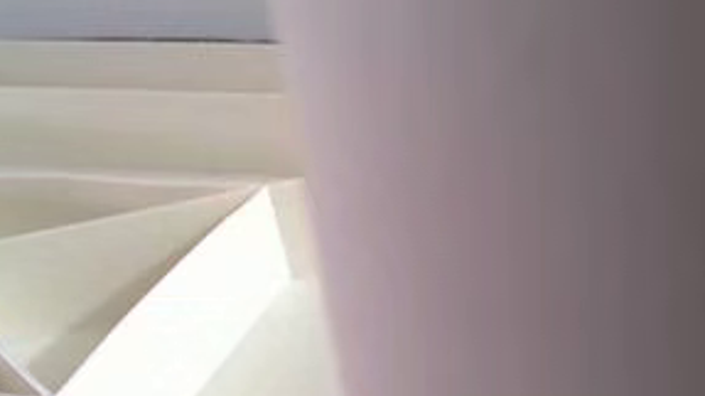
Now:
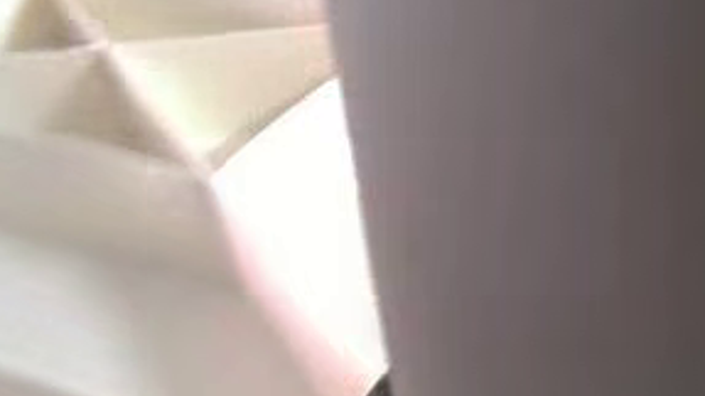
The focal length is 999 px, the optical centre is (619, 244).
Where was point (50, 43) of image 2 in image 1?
out of view
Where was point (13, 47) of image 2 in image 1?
out of view
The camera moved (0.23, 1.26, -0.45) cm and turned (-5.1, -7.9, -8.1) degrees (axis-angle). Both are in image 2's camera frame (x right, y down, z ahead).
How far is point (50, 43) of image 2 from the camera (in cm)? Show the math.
Same point in image 1: out of view, so can't triangulate
Depth ≈ 30.0 cm
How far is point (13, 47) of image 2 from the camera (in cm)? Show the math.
Same point in image 1: out of view, so can't triangulate
Depth ≈ 30.7 cm
